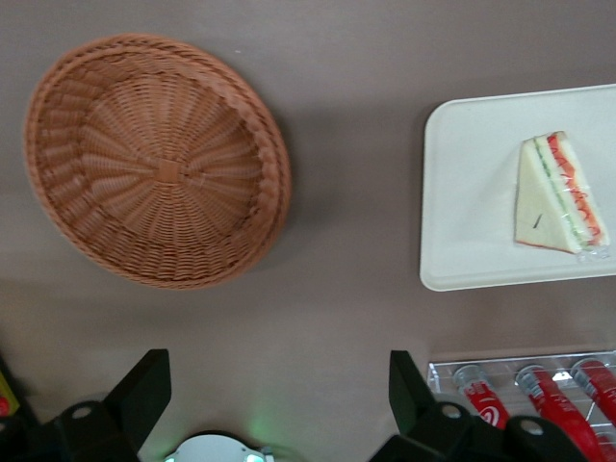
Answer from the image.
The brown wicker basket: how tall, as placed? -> ~2.4 in
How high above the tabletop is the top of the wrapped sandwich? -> ~4.0 in
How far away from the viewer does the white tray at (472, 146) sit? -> ~18.1 in
